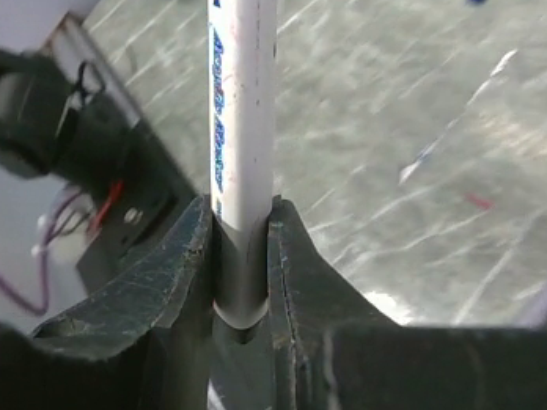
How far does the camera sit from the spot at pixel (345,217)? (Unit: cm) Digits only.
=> 39.4
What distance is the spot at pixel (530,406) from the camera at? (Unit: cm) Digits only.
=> 3.3
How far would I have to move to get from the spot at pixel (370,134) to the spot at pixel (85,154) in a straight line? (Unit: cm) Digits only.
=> 24.7
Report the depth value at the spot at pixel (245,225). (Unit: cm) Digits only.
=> 12.6
